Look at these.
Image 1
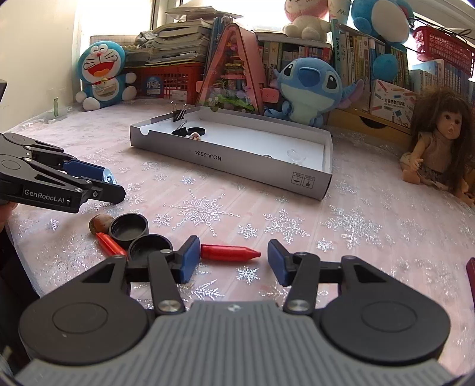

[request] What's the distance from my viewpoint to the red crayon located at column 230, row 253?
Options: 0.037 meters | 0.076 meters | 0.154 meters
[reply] 0.154 meters
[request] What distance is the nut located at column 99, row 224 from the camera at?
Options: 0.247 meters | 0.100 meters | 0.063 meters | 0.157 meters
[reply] 0.157 meters
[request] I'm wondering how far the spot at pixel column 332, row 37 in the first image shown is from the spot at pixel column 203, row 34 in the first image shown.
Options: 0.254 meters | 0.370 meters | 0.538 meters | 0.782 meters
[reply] 0.370 meters
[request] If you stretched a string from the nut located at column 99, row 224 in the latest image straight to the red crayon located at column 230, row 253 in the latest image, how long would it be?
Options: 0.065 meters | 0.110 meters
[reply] 0.110 meters
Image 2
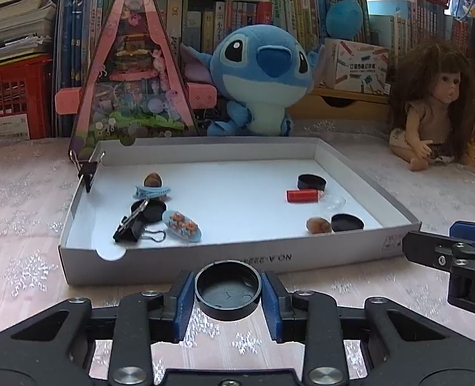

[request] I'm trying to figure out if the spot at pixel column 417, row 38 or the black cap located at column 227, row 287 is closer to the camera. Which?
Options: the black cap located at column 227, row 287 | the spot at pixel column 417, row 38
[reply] the black cap located at column 227, row 287
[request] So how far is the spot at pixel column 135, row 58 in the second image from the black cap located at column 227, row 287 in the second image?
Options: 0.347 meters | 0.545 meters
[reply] 0.347 meters
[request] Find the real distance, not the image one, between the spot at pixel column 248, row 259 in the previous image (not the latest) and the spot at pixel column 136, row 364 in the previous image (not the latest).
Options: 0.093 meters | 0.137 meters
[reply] 0.137 meters
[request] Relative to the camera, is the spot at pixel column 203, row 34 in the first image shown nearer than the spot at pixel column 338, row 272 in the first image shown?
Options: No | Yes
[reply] No
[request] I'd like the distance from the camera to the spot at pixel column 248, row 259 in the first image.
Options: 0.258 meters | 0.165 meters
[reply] 0.165 meters
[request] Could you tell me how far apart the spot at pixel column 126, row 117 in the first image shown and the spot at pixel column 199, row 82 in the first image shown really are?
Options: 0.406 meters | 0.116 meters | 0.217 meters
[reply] 0.217 meters
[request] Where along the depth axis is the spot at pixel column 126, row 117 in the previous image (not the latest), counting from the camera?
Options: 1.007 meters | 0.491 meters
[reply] 0.491 meters
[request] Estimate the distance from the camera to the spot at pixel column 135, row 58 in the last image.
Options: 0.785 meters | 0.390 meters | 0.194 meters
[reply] 0.390 meters
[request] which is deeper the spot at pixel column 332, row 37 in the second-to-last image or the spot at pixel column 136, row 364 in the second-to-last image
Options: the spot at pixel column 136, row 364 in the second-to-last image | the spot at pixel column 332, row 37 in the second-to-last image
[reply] the spot at pixel column 332, row 37 in the second-to-last image
